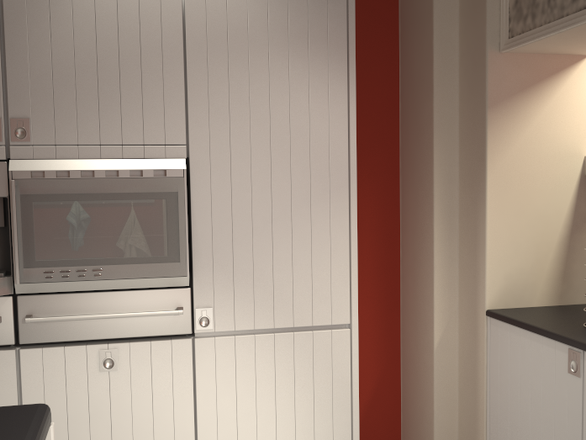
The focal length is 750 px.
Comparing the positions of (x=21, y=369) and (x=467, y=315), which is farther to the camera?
(x=467, y=315)

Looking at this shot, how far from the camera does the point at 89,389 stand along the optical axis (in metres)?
2.73

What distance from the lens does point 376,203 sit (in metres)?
3.71

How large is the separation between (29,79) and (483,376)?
6.99ft

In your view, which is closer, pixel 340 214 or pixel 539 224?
pixel 340 214

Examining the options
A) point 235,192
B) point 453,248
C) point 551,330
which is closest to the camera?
point 551,330

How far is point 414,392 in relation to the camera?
11.8 feet

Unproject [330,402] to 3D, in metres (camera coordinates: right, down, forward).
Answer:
(0.15, 0.72, 2.93)

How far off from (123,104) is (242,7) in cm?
57

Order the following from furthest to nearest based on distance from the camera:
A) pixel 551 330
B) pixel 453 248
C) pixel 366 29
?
pixel 366 29, pixel 453 248, pixel 551 330

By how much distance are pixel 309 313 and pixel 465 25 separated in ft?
4.66

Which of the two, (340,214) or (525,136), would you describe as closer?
(340,214)

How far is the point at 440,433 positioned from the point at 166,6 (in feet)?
7.15

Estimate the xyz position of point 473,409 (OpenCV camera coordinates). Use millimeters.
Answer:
(792, 829, 3222)

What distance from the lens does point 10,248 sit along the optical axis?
267cm

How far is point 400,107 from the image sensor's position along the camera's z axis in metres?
3.70

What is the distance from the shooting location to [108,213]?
106 inches

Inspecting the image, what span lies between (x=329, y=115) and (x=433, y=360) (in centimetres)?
125

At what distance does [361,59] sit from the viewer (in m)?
3.66

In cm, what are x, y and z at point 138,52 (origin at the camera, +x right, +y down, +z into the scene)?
(-56, -60, 272)

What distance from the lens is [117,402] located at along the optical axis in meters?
2.76

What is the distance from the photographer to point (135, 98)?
2.73m

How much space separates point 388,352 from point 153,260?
1.51 metres
